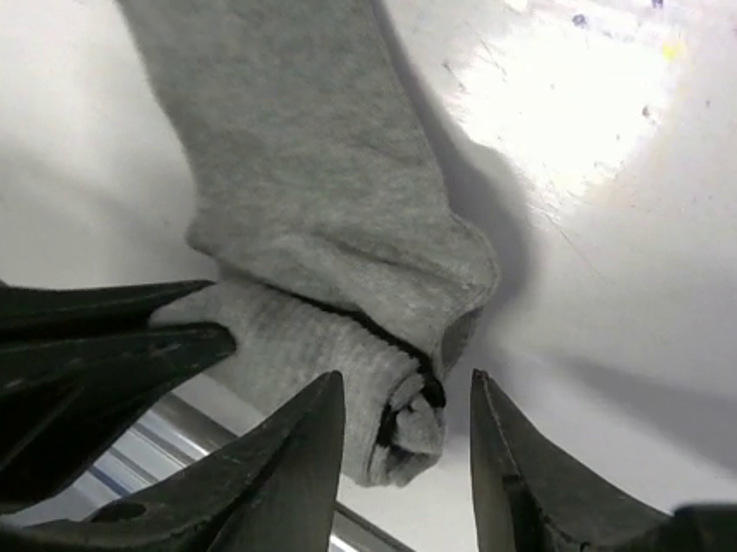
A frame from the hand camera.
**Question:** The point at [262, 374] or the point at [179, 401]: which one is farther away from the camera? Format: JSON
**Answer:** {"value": "point at [179, 401]"}

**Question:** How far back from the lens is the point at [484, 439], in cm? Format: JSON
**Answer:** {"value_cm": 11.4}

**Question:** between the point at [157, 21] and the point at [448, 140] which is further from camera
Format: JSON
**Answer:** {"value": "point at [157, 21]"}

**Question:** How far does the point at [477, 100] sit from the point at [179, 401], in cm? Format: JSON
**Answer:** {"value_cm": 18.3}

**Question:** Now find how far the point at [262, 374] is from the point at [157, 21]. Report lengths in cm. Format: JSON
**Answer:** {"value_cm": 10.0}

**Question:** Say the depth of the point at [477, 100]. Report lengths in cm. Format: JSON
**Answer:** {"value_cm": 14.7}

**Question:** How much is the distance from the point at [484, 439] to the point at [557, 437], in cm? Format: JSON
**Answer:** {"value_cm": 6.3}

